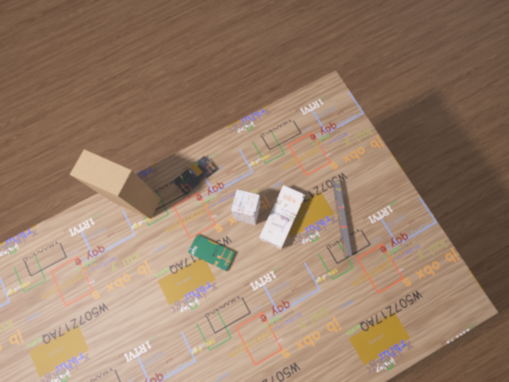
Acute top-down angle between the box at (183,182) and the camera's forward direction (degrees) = 54°
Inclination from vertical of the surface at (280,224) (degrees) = 90°
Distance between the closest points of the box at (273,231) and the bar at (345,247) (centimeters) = 6.3 cm
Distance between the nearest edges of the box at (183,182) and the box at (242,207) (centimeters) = 8.2 cm
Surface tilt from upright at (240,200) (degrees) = 90°
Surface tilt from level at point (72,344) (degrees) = 0°
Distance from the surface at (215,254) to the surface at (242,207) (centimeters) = 12.7 cm
